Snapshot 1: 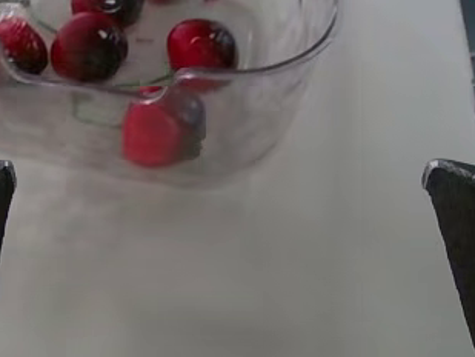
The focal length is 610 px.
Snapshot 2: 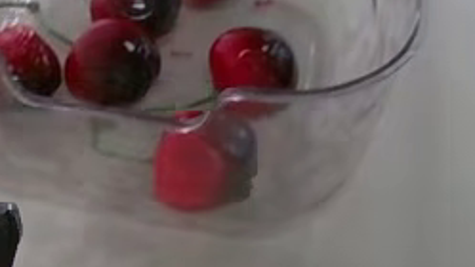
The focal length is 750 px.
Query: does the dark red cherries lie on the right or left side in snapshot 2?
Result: Left.
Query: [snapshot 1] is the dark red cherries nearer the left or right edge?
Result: Left.
